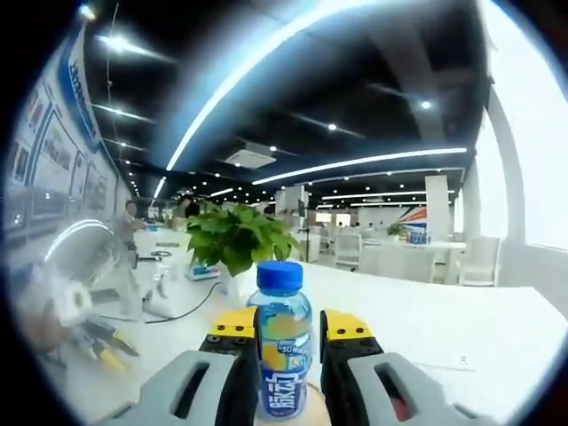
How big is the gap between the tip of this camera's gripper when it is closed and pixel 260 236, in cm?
40.8

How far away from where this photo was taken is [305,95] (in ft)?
7.559

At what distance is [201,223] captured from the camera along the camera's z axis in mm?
516

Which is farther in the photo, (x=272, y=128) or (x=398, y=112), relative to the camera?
(x=272, y=128)

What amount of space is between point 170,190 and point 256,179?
2533 mm

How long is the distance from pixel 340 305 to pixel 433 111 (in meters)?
3.203

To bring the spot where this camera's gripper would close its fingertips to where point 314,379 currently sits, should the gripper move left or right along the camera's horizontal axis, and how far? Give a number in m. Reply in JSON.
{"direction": "right", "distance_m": 0.027}

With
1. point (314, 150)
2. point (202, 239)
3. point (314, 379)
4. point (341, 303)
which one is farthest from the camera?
point (314, 150)

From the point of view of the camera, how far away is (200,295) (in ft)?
1.864

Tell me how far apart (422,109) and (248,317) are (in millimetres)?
3318

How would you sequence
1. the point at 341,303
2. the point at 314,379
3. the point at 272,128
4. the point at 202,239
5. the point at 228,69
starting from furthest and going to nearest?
1. the point at 272,128
2. the point at 228,69
3. the point at 341,303
4. the point at 202,239
5. the point at 314,379

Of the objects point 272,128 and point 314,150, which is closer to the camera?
point 272,128

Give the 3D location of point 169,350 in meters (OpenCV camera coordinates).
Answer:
(-0.241, 0.261, 0.246)

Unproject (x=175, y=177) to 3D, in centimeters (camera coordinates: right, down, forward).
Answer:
(-333.7, -120.4, 458.7)

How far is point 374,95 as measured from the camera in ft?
6.796

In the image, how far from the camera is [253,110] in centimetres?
265.8

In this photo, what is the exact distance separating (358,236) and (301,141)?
6.935 feet

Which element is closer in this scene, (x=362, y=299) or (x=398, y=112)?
(x=362, y=299)

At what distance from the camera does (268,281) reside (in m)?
0.145

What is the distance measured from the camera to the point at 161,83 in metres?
1.663

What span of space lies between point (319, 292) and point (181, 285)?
1.812ft

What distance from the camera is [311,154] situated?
154.63 inches

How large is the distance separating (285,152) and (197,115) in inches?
79.98

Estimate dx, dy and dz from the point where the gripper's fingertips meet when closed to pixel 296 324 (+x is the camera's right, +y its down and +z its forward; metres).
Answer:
(-0.007, 0.032, 0.010)

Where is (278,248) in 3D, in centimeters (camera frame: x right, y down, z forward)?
(-4.0, 8.9, 56.8)

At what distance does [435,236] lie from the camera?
3.553 metres

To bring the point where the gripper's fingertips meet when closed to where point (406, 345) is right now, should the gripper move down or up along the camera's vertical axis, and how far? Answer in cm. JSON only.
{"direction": "down", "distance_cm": 22.3}
